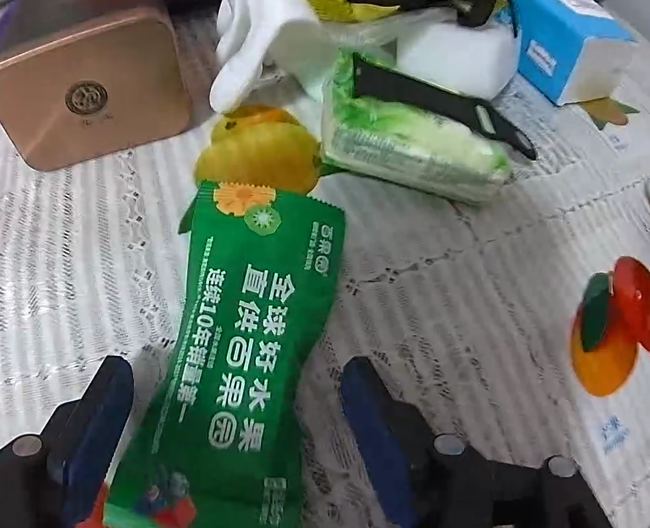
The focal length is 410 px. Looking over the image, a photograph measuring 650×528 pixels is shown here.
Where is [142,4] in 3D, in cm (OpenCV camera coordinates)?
(-6.4, -10.0, 12.2)

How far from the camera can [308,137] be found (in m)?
0.176

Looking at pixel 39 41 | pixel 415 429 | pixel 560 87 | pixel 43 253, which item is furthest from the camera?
pixel 560 87

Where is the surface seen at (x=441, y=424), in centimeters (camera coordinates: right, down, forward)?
(3.9, 5.1, 12.2)

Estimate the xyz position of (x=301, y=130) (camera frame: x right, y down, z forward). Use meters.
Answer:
(-0.009, -0.059, 0.178)

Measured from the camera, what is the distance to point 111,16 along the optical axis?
0.117 meters

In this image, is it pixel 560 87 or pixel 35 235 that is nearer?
pixel 35 235

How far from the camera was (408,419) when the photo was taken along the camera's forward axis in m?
0.088

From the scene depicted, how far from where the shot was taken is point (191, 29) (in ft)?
0.718

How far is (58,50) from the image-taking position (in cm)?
11.3

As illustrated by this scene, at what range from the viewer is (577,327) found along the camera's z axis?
144 mm

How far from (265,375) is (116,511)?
59 millimetres

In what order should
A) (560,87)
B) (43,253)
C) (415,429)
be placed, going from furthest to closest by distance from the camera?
(560,87) → (43,253) → (415,429)

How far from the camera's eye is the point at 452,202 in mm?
165

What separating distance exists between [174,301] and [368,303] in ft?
0.215

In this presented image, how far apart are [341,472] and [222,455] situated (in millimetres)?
36

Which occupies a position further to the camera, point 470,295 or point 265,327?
point 470,295

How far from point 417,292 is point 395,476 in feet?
0.250

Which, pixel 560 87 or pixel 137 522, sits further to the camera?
pixel 560 87

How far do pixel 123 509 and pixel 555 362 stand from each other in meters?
0.152

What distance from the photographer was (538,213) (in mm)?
168

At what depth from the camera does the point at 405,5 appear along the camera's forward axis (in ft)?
0.470

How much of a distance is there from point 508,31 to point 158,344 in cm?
20.7
